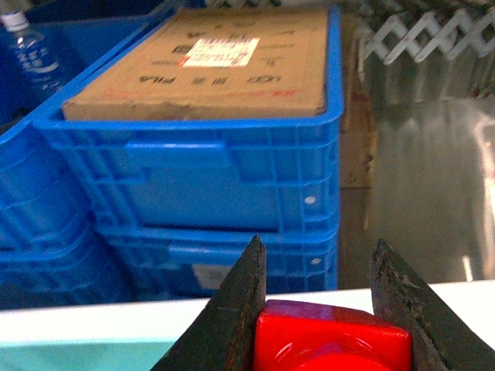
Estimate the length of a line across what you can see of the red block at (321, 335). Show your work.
True size: about 3.3 cm
Opposite edges: (255, 335), (410, 335)
Size in pixels = 410 - 255 = 155 px
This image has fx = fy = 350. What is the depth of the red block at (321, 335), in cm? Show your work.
Depth = focal length * true size / size in pixels = 350 * 3.3 / 155 = 7.5 cm
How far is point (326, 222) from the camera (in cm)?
41.0
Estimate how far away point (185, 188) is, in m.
0.395
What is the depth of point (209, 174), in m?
0.378
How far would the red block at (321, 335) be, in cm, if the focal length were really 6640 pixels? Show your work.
Depth = focal length * true size / size in pixels = 6640 * 3.3 / 155 = 141.4 cm
